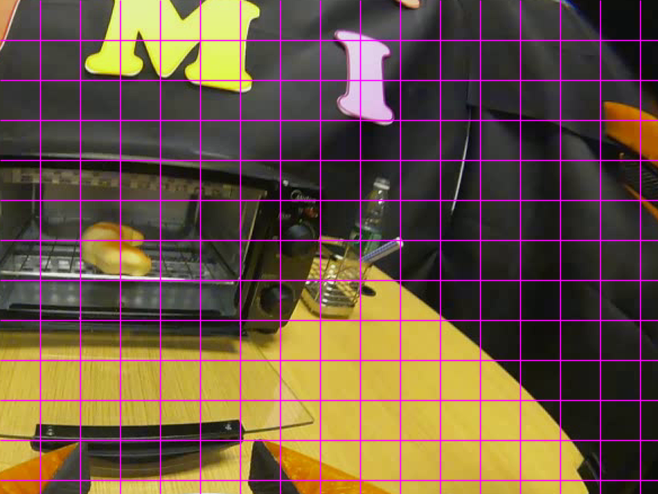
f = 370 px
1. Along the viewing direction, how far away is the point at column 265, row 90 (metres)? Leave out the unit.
0.694
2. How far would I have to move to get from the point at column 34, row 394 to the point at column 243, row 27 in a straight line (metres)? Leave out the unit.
0.807
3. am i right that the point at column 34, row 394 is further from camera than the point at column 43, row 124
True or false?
False
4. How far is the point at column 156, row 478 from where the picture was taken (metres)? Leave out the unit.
0.174
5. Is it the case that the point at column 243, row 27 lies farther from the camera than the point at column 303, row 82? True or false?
False
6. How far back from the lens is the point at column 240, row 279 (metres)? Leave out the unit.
0.341
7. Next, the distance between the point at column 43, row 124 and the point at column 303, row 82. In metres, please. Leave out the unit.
0.541
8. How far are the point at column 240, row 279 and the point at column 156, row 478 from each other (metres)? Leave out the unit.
0.220
